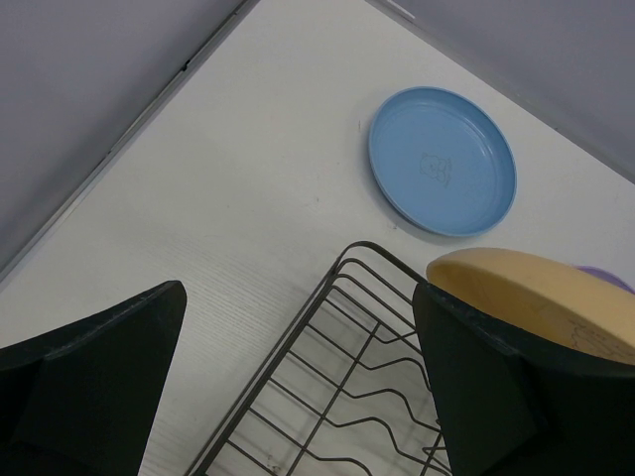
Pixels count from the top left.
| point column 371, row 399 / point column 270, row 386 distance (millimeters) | 102 |
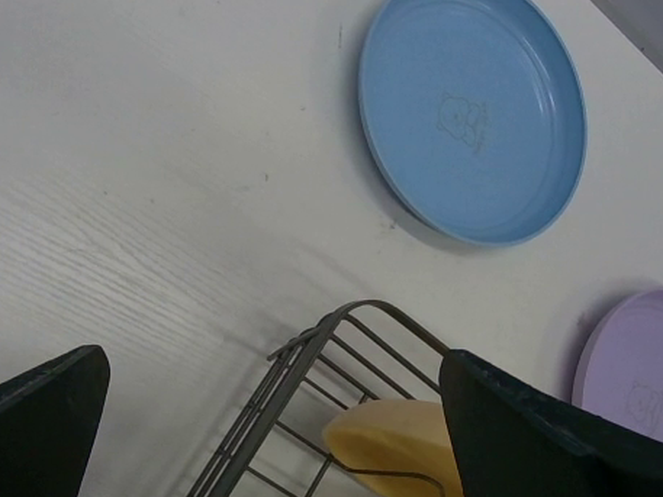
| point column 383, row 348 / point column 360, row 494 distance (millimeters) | 96 |
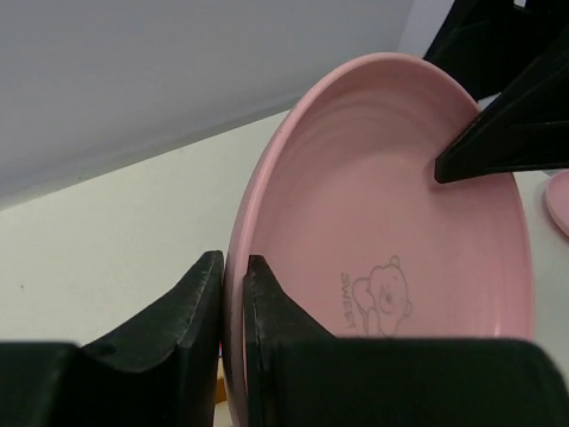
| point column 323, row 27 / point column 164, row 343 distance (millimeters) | 804 |
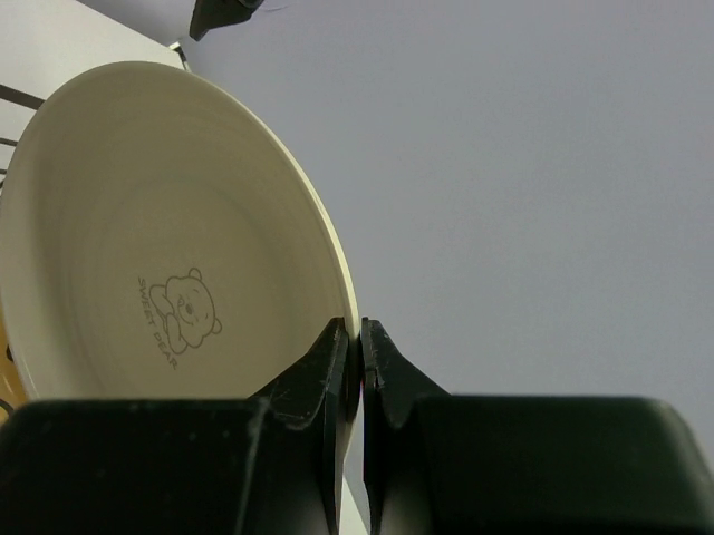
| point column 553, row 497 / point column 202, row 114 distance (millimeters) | 162 |
